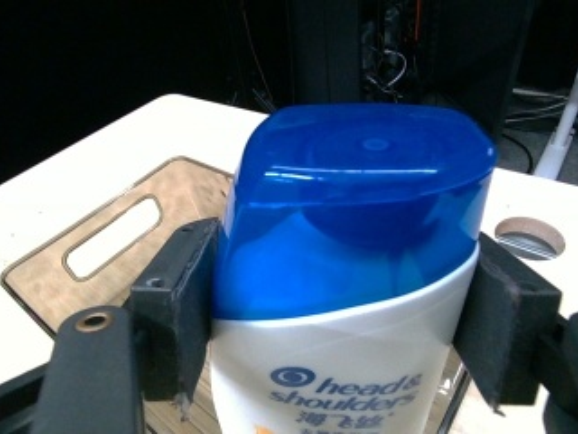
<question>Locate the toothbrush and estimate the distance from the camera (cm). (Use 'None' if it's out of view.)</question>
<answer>None</answer>
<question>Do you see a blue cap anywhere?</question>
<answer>Yes.</answer>
